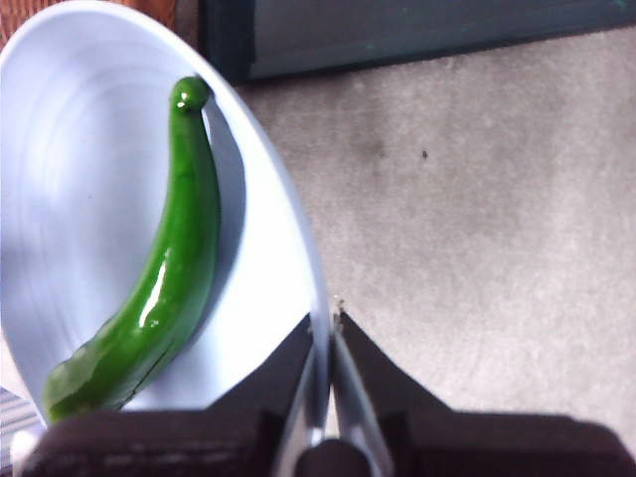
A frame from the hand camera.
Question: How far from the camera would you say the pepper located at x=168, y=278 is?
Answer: 14.0cm

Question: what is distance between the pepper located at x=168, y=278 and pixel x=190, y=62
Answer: 6.5cm

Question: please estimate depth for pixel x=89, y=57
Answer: 14.9cm

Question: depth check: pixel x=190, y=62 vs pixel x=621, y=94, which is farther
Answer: Pixel x=621, y=94

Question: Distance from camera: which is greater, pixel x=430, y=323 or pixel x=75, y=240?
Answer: Pixel x=430, y=323

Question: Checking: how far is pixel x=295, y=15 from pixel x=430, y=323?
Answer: 18.8cm

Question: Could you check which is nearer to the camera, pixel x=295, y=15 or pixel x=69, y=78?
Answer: Pixel x=69, y=78

